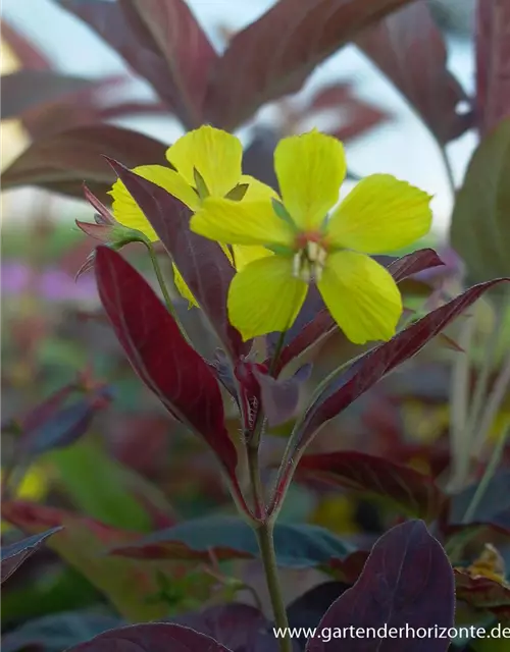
breadth of the yellow flower at pixel [317, 242] = 0.9 inches
